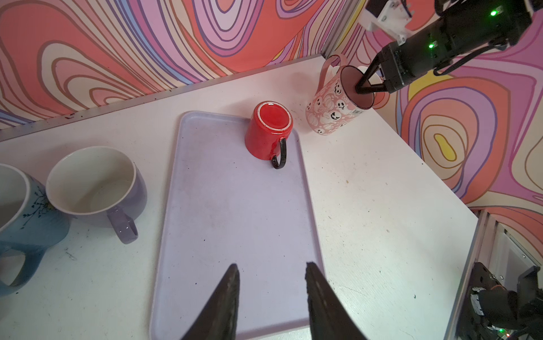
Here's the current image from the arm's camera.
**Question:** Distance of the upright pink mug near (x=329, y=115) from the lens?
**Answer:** 38 cm

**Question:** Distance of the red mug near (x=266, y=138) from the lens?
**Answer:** 37 cm

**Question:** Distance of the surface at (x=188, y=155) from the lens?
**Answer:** 37 cm

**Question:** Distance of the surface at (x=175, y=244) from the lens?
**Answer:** 30 cm

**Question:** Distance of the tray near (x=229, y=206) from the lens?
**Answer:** 35 cm

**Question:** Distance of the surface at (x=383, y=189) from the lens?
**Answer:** 50 cm

